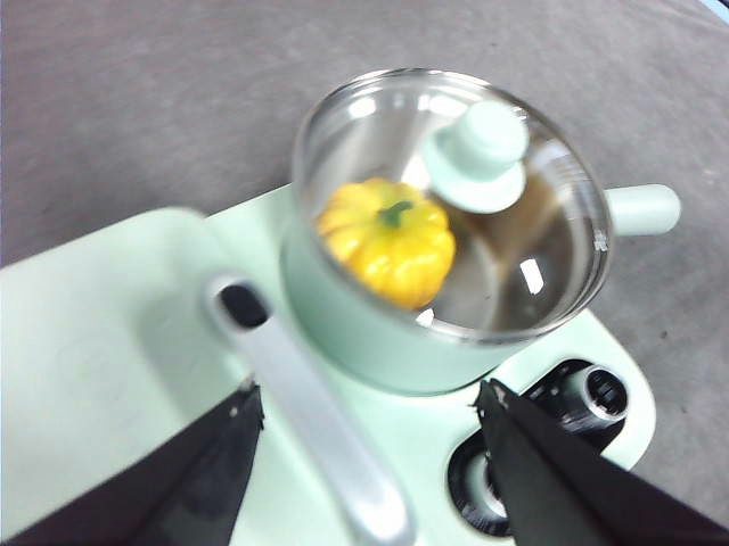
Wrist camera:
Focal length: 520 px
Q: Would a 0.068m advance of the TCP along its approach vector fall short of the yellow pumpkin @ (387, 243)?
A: Yes.
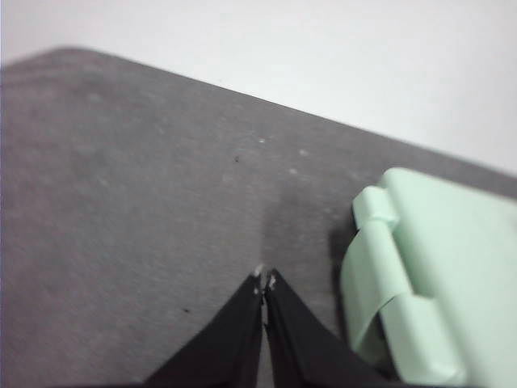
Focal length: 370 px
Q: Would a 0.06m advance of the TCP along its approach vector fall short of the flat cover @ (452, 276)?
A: Yes.
